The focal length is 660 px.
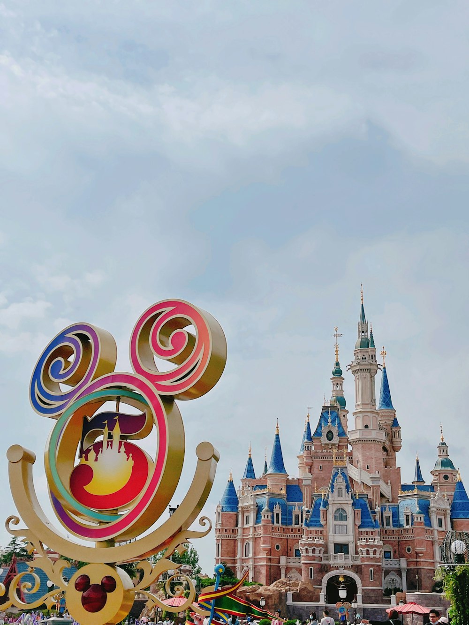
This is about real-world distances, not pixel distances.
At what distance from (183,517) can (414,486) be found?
54231 mm

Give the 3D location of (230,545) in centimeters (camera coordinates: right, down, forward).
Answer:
(-29, 1939, 5491)

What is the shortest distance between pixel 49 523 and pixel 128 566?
95.4 ft

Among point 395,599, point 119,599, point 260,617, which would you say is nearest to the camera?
point 119,599

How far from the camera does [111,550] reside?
27.3ft

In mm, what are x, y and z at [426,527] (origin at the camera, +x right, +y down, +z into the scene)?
(15229, 17070, 52344)

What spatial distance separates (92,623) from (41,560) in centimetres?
114

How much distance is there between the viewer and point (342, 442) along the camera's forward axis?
192 ft

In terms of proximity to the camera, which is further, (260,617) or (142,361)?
(260,617)

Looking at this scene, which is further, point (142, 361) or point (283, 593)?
point (283, 593)

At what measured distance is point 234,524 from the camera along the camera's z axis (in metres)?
55.5

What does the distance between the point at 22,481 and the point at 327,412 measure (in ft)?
171

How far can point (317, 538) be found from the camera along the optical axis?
49344mm

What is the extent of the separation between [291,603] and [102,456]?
39.2 metres

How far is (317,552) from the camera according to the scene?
4866 cm

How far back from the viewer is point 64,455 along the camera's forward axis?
354 inches

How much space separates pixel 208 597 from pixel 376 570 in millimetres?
42789

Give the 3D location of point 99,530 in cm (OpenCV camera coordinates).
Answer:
(-173, 279, 845)

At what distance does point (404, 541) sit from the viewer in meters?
52.7

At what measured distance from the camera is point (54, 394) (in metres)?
9.45

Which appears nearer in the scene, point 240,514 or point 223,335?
point 223,335

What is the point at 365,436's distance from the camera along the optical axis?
190 ft

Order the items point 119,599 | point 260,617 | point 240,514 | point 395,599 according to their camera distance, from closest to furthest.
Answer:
point 119,599 < point 260,617 < point 395,599 < point 240,514
